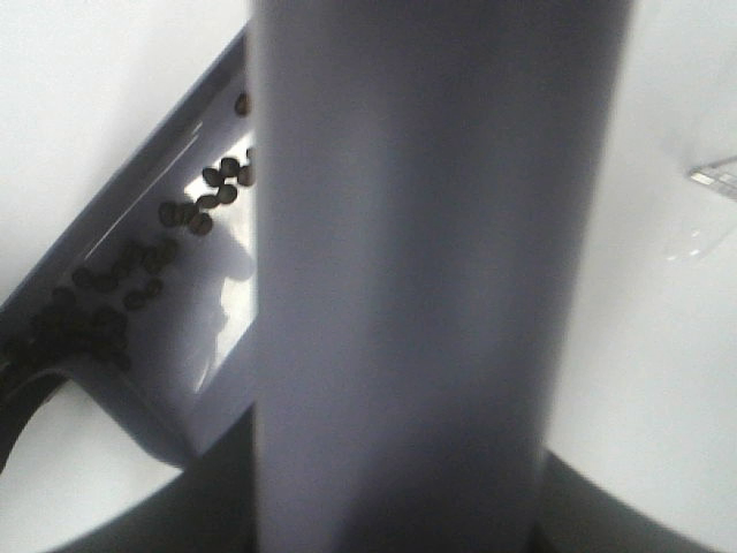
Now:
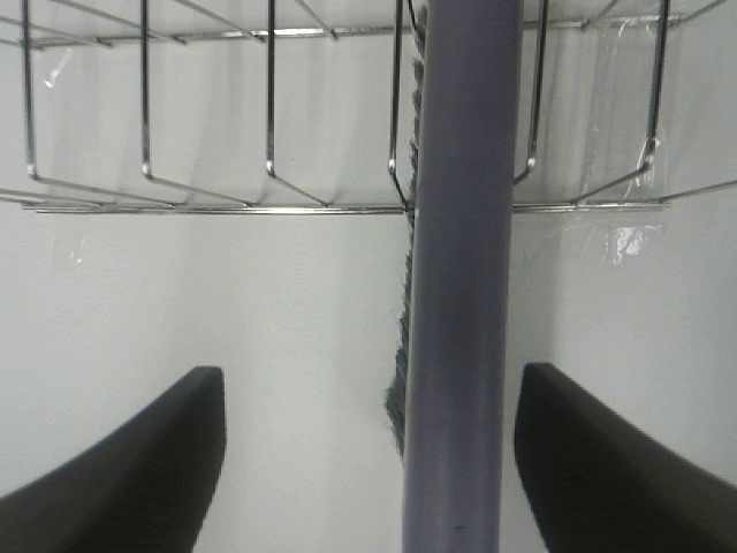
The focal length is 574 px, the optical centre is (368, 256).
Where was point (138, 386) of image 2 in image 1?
[714, 422]
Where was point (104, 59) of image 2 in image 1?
out of view
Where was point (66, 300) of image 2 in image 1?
[676, 283]
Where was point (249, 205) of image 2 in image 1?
out of view
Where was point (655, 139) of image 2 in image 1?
out of view
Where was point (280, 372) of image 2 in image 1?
out of view
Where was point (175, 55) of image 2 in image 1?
out of view
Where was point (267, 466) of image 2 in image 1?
out of view
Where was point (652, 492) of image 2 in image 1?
on the gripper
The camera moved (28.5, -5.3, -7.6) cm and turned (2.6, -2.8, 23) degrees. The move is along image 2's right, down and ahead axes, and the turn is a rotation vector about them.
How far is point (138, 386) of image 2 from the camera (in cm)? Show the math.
In image 1: (714, 422)
Lens distortion: small
Corrected for the turn = (714, 422) rotated by (-2.6, 2.8, -23) degrees = (801, 295)
Shift in x = 801 - 138 = 663 px
Pixels from centre = 801 - 368 = 433 px
Depth = (focal length * move right - pixels from centre * move ahead) / shift = (574 * 28.5 - 433 * (-7.6)) / 663 = (16359 - (-3290.8)) / 663 = 19649.8 / 663 = 29.6 cm
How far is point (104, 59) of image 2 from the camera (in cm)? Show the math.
In image 1: out of view, so can't triangulate
Depth ≈ 28.5 cm
